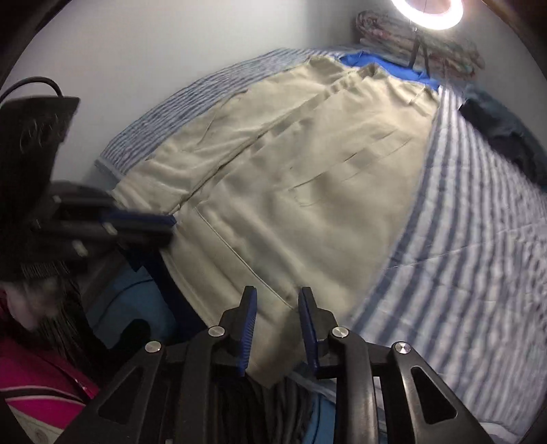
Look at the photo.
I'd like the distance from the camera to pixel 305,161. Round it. roughly 7 inches
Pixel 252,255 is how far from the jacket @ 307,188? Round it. roughly 3 inches
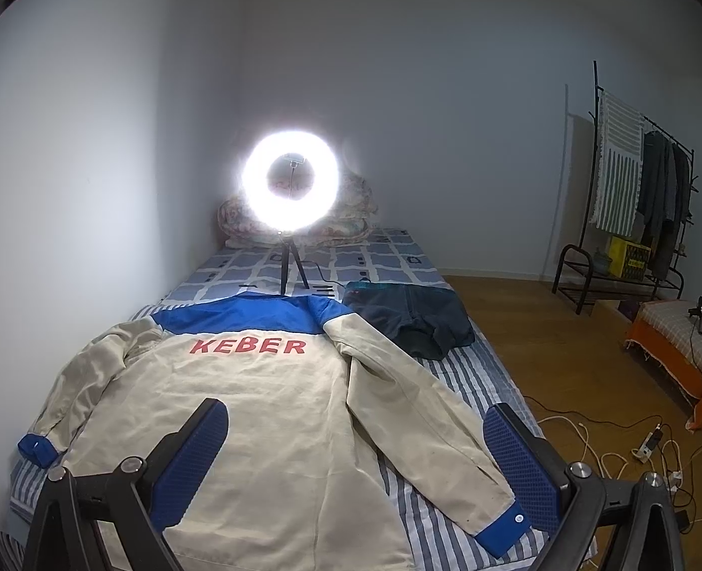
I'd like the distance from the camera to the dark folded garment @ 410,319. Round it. roughly 27 inches
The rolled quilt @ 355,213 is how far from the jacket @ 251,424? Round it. roughly 47 inches
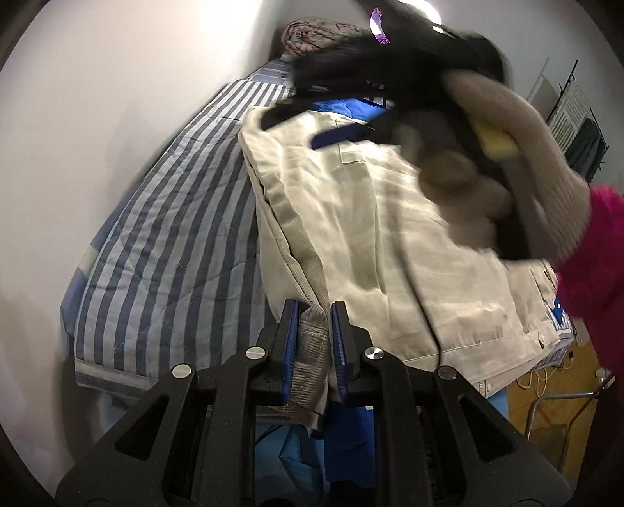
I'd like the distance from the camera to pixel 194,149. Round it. roughly 12 inches
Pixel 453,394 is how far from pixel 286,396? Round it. roughly 2 inches
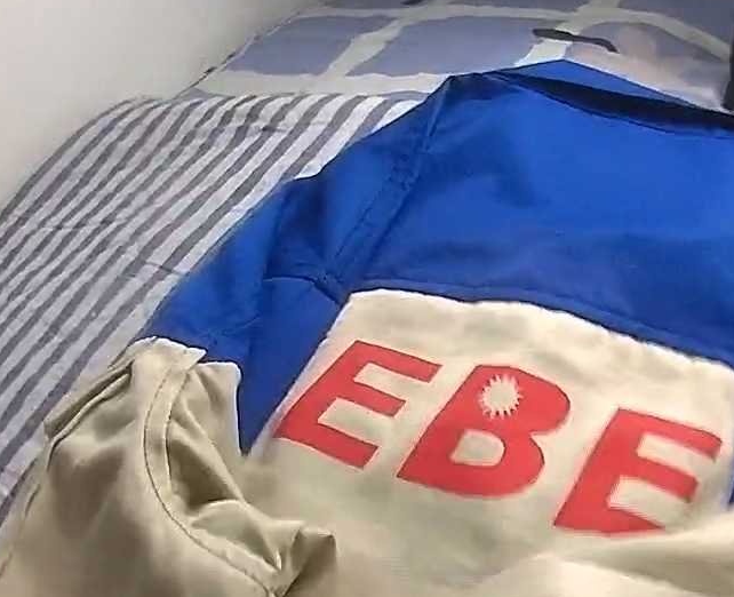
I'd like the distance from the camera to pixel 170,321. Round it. roughly 11 inches
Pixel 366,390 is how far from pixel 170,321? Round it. roughly 3 inches
